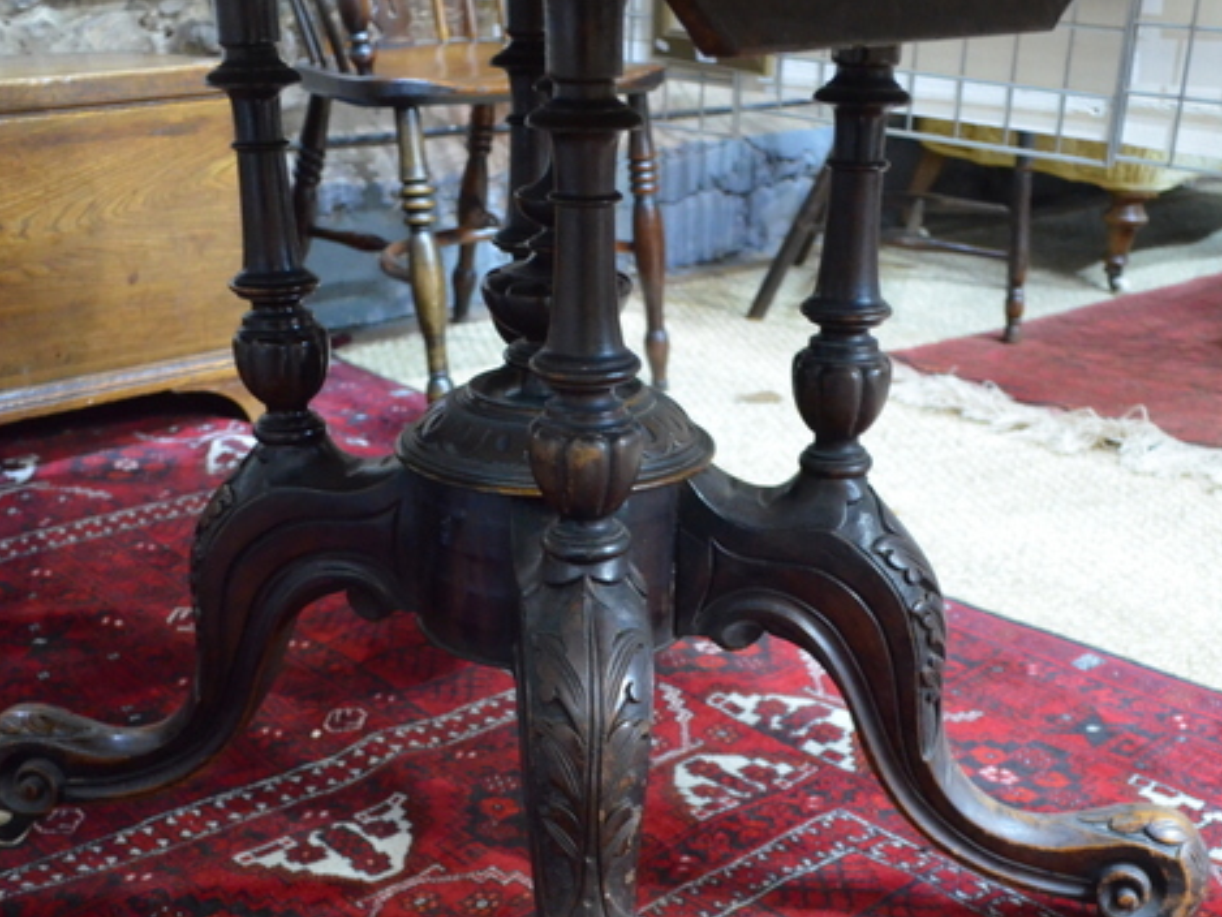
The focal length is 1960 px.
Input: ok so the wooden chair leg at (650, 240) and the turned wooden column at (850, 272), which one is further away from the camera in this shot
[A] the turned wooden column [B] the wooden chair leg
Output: B
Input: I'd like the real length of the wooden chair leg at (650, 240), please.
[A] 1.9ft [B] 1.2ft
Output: B
